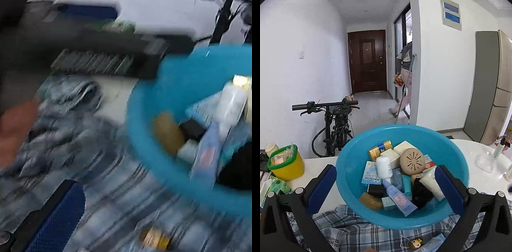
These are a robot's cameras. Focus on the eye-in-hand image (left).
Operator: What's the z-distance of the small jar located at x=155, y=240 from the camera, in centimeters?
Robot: 27.2 centimeters
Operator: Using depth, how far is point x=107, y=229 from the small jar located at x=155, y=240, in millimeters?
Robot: 67 millimeters
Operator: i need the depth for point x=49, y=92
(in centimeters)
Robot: 51.1 centimeters
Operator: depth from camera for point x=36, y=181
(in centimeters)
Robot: 36.2 centimeters
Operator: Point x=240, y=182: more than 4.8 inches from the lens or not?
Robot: Yes
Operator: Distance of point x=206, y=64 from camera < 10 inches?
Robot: No
